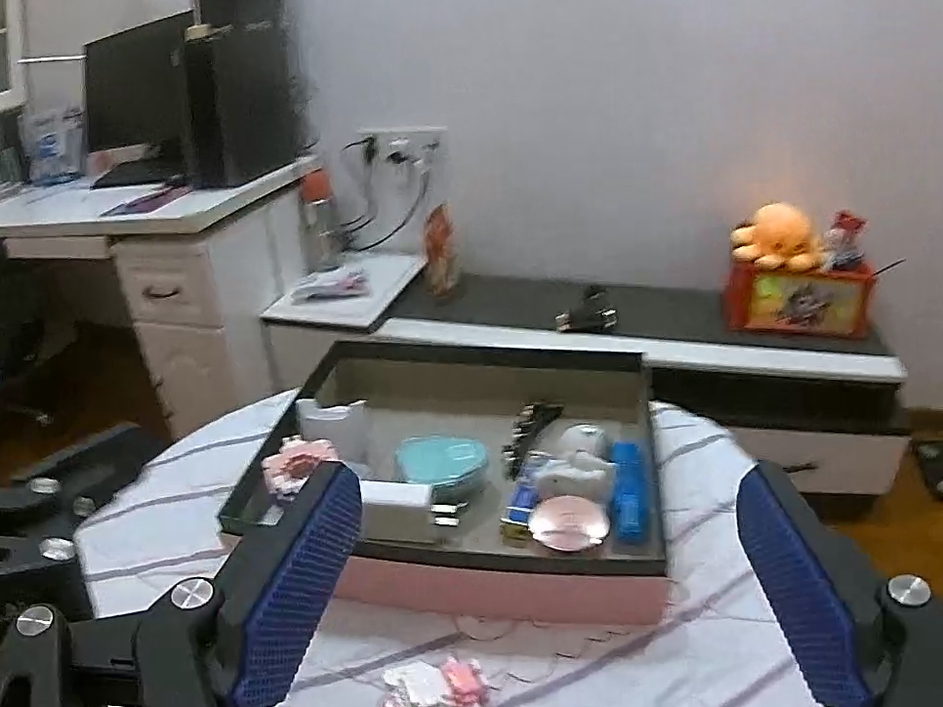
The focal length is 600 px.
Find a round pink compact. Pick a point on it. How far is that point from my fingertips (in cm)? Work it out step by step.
Where the fingertips would meet: at (550, 482), depth ~ 12.9 cm
Round pink compact: at (569, 522), depth ~ 34.1 cm
Forward = object depth - fingertip depth = 34.1 - 12.9 = 21.2 cm
Right of the fingertips ~ 1.3 cm
Down from the fingertips ~ 8.5 cm
Total distance = sqrt(forward**2 + right**2 + down**2) = sqrt(21.2**2 + 1.3**2 + 8.5**2) = 22.9 cm
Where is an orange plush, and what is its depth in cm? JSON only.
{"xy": [776, 240], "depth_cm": 124.9}
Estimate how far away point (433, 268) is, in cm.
143.8
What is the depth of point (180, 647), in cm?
6.0
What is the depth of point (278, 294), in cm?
140.5
